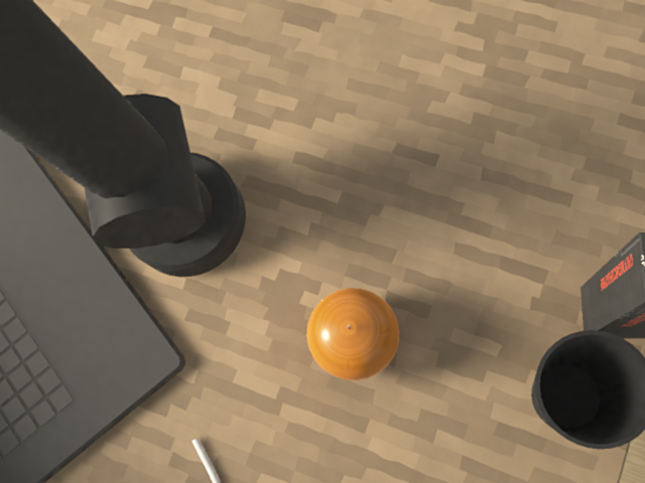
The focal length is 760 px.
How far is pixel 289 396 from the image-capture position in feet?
2.058

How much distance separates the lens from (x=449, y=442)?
603 millimetres

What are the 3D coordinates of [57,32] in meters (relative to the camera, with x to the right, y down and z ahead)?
(-0.134, -0.106, 0.382)

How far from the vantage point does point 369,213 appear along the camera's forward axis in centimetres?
65.8

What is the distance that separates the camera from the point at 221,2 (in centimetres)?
72.9

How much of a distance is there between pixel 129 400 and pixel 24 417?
0.092m

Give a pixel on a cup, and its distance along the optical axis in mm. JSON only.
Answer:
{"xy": [595, 389], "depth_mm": 596}

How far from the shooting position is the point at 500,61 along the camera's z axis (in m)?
0.678

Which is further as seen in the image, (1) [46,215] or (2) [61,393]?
(1) [46,215]

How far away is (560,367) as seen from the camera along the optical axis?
1.978ft

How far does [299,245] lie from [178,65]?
215 millimetres

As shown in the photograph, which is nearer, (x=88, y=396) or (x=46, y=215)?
(x=88, y=396)

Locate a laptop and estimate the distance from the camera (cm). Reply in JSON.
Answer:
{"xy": [1, 317], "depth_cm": 66.3}

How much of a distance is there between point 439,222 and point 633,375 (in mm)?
200

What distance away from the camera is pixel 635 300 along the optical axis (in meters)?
0.464

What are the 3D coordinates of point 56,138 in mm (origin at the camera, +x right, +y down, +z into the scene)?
(-146, -57, 414)

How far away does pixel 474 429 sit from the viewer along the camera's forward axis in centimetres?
60.3

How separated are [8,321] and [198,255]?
185 millimetres
